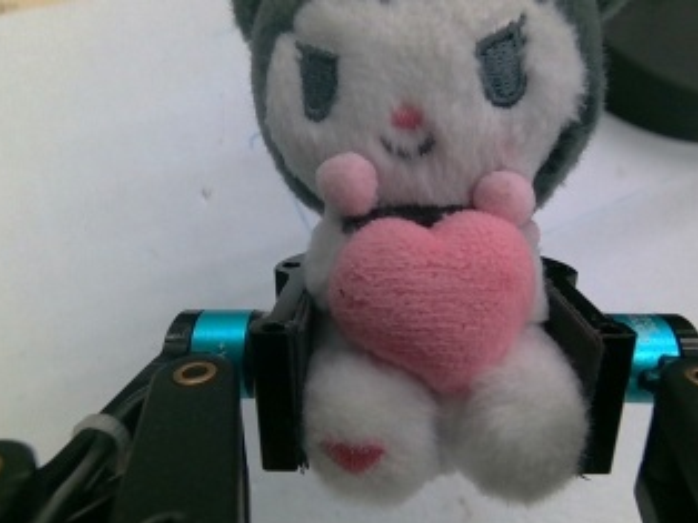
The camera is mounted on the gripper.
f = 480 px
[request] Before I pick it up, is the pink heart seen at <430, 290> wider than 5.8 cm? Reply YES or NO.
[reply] NO
